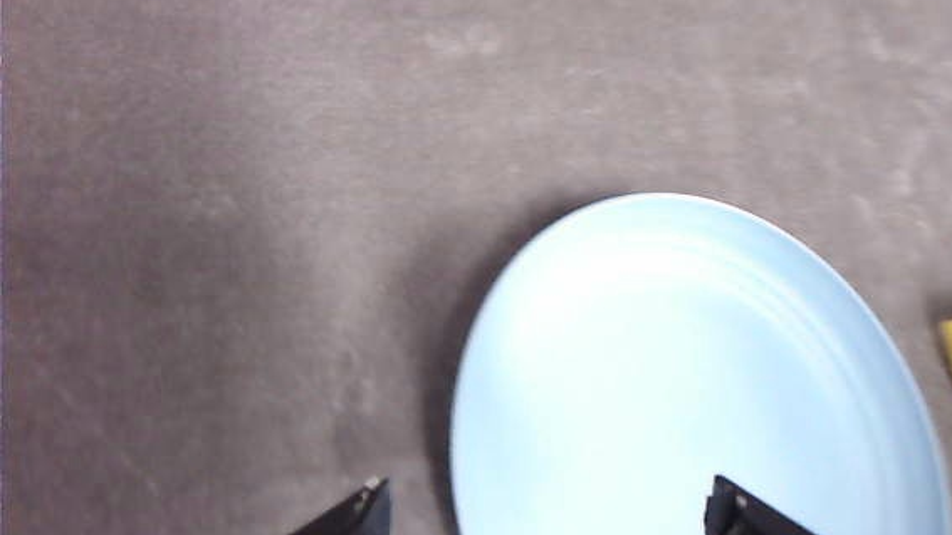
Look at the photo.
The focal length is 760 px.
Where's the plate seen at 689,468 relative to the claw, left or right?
right

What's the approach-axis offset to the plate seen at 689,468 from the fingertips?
13.4 centimeters

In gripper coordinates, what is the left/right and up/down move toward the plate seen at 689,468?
right: 5.1 centimeters / down: 6.8 centimeters

